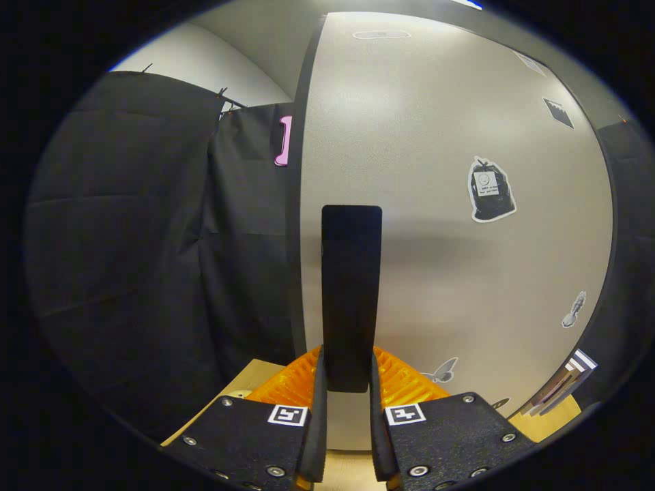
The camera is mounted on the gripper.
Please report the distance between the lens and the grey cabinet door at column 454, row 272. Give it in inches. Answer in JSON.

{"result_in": 5.3}

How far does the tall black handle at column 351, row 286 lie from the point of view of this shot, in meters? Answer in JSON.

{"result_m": 0.112}

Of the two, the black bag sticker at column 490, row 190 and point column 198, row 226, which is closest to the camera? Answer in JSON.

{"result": "black bag sticker at column 490, row 190"}

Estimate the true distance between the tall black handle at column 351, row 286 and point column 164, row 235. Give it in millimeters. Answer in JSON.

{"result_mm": 903}

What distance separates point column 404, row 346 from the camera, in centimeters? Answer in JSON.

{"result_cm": 14.6}

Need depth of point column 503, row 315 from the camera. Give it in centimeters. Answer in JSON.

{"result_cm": 13.1}

